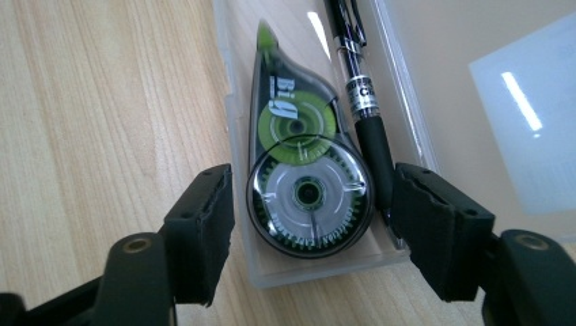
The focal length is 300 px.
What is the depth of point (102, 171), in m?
0.13
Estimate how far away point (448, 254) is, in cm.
6.8
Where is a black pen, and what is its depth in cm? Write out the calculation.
Location: (348, 35)
Edges: (352, 111), (377, 105)
Apparent size = sqrt((377 - 352)^2 + (111 - 105)^2) = 26 px
Actual size: about 1.1 cm
Distance from the camera = focal length * actual size / apparent size = 300 * 1.1 / 26 = 12.7 cm
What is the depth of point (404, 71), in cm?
14.3
